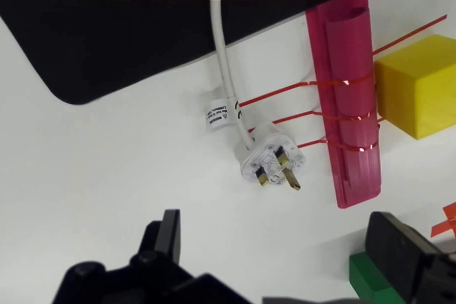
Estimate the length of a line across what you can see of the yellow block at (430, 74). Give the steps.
Physical span ~ 6.7 cm
Edges: (417, 41), (452, 125)
Span in pixels = sqrt((452 - 417)**2 + (125 - 41)**2) = 91 px
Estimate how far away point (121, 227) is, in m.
0.314
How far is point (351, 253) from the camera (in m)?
0.386
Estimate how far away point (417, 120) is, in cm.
24.0
